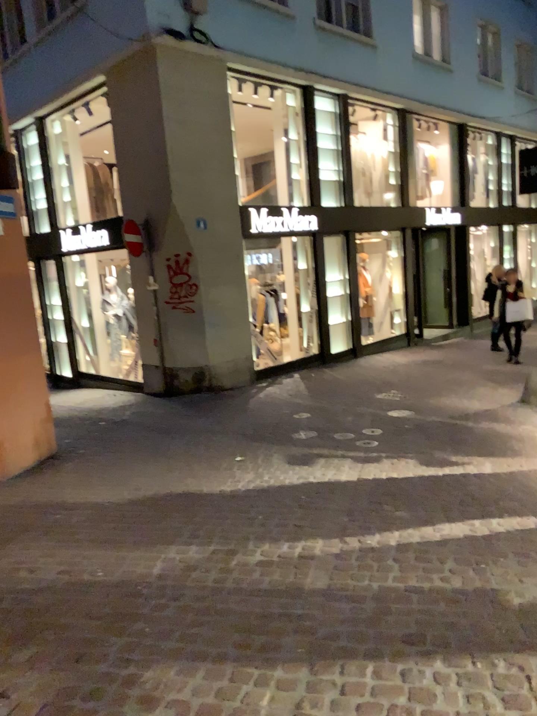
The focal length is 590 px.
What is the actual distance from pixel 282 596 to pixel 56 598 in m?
1.14

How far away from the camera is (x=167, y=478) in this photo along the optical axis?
480 centimetres

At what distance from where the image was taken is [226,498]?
4312 mm

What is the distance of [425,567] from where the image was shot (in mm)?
3021

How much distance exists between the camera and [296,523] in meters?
3.77

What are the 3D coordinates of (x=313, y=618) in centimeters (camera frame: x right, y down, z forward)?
(21, 120, 265)

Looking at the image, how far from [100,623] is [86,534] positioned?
3.71 feet

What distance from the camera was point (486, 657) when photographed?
227cm

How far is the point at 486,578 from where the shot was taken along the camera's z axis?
2.86 metres

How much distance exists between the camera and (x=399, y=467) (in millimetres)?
4730

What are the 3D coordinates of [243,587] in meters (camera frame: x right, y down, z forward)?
(-0.12, 1.19, 2.97)

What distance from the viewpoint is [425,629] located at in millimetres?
2492

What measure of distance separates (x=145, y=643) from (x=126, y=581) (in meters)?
0.62

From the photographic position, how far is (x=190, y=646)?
8.20ft

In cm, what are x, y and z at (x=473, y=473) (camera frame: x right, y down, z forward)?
(155, 93, 447)
